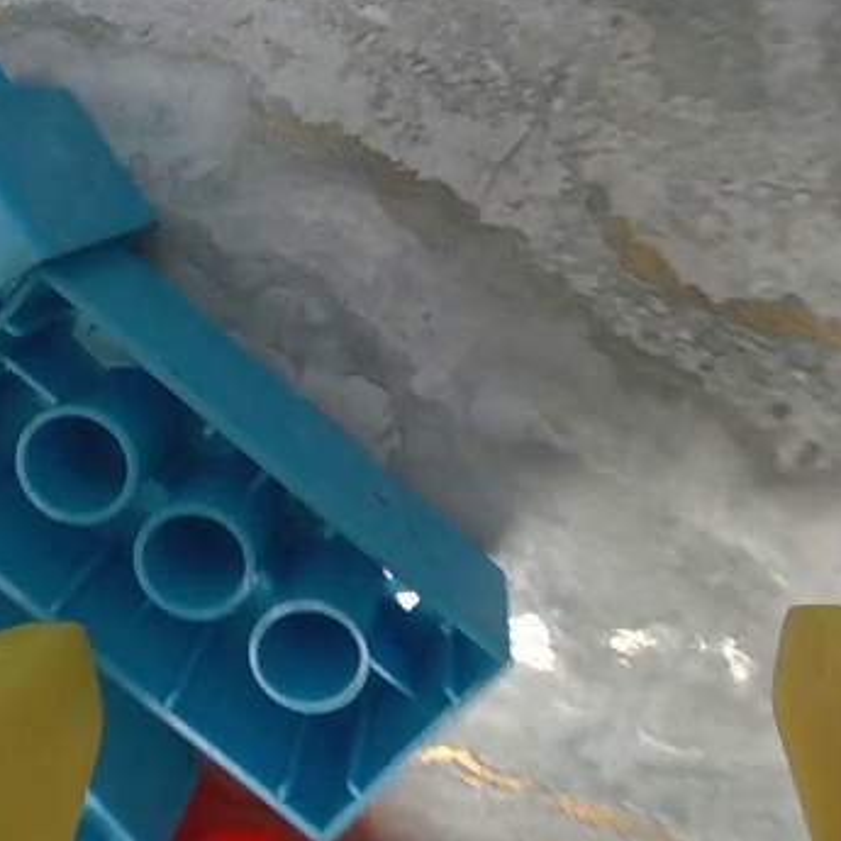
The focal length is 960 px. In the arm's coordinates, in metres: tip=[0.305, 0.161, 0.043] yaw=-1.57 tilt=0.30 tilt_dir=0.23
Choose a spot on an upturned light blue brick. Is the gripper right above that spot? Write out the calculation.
Upturned light blue brick: at (191, 554)
Going straight down, the gripper lands at: (442, 605)
Offset right in the picture ≈ -0.028 m
Offset up in the picture ≈ 0.005 m
Picture right, in the arm's axes = (cos(yaw), sin(yaw)) = (cos(-1.57), sin(-1.57)) = (0.001, -1.000)
Picture up, in the arm's axes = (-sin(yaw), cos(yaw)) = (1.000, 0.001)
Move = offset right × picture right + offset up × picture up = -0.028 × (0.001, -1.000) + 0.005 × (1.000, 0.001) = (0.005, 0.028) m
Goal = tip + move = (0.305, 0.161) + (0.005, 0.028) = (0.310, 0.189) m
Distance to move = √(0.005² + 0.028²) = 0.028 m
Lined up (within 0.02 m)? 0.028 ≥ 0.02, so no
